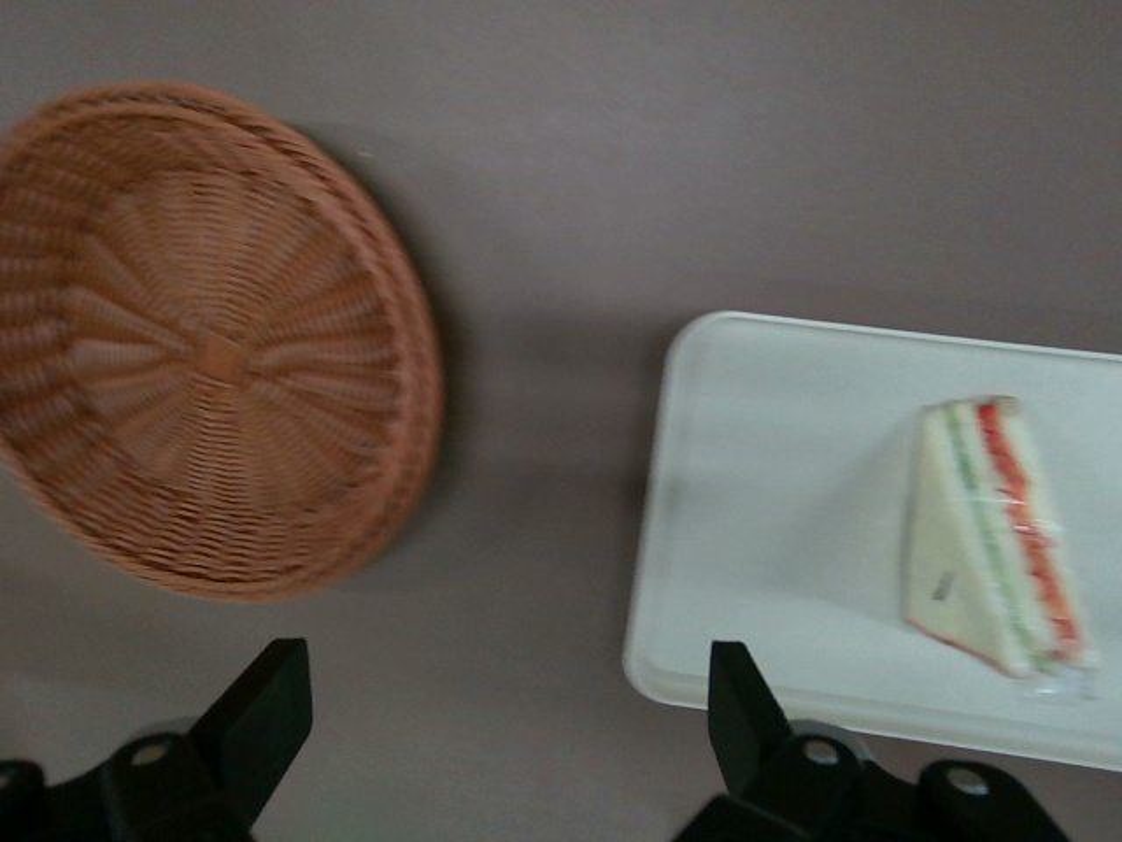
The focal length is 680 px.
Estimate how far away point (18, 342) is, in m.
0.409
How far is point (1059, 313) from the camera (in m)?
0.369
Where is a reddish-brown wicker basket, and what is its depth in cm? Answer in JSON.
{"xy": [220, 360], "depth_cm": 41.8}
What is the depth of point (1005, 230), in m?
0.360
